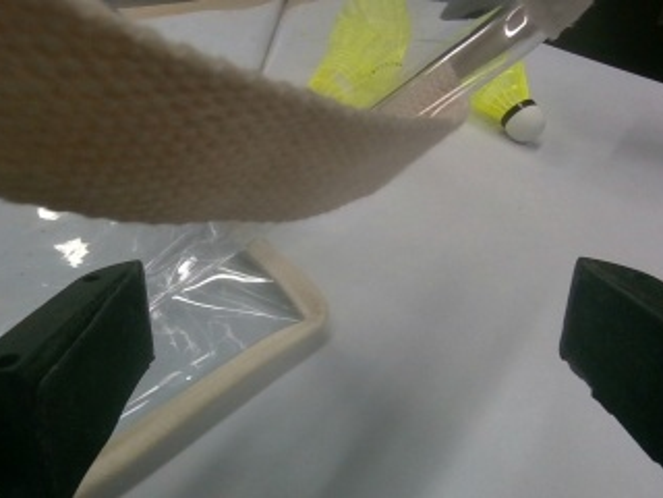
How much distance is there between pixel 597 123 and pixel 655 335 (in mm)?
377

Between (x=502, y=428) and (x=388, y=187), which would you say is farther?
(x=388, y=187)

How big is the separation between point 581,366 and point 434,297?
114 mm

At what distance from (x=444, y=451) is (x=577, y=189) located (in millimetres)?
216

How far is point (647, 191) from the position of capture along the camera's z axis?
31.2 cm

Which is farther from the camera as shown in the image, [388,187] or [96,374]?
[388,187]

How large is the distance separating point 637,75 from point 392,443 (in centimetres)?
53.7

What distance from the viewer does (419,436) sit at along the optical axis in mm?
153

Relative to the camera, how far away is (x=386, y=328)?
0.184 metres

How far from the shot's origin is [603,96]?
0.436 meters

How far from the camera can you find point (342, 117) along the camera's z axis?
56 millimetres

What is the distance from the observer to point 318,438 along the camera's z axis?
0.146m

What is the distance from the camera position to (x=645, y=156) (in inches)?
13.95

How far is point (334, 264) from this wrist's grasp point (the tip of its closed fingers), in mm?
93

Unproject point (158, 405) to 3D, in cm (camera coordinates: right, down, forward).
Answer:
(-5.5, 4.9, 13.9)

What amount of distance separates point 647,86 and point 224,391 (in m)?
0.547

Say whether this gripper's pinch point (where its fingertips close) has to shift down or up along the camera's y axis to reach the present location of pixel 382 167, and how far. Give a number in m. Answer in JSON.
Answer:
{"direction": "up", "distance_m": 0.022}

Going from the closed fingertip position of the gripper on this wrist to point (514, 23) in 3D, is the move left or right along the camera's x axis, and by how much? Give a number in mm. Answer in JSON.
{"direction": "right", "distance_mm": 38}

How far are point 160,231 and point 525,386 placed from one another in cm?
16.5

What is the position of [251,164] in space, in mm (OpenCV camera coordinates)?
(-10, -10, 54)

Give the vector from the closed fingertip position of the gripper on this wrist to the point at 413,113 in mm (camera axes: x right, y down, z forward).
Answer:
(17, -44, 7)

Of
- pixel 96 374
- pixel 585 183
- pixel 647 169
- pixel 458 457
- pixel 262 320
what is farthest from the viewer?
pixel 647 169

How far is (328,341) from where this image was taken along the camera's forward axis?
0.573 feet

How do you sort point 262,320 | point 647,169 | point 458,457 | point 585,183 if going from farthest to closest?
1. point 647,169
2. point 585,183
3. point 262,320
4. point 458,457

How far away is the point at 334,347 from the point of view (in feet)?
0.567

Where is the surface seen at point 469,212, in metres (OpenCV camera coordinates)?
(0.077, -0.020, 0.256)

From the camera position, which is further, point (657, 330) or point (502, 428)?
point (502, 428)
